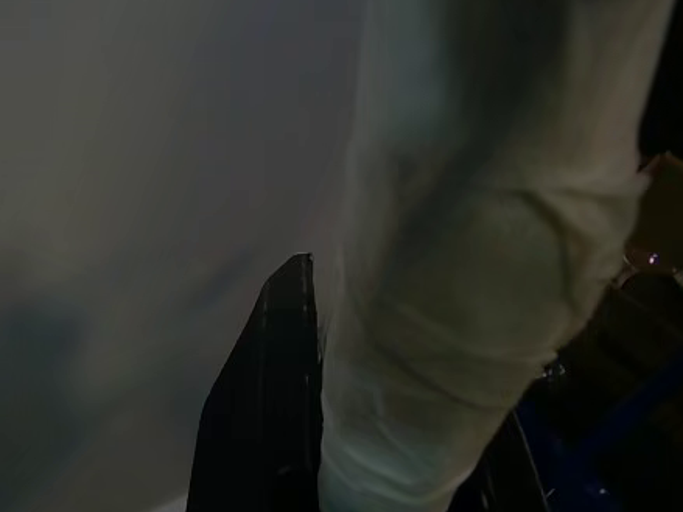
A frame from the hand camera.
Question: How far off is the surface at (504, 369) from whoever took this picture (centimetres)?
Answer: Approx. 6.0 centimetres.

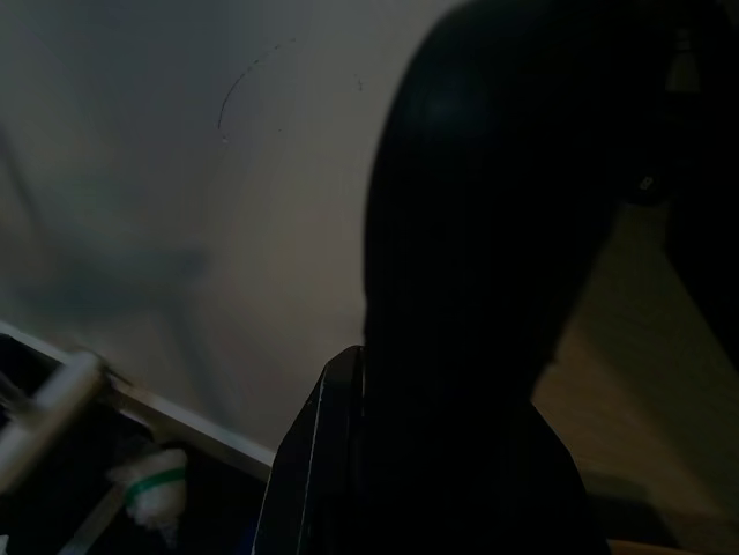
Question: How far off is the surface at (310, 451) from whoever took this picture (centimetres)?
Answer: Approx. 7.2 centimetres.

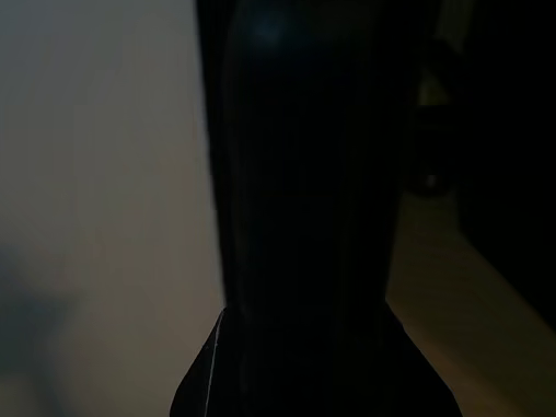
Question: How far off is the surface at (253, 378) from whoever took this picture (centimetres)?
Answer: Approx. 5.7 centimetres.

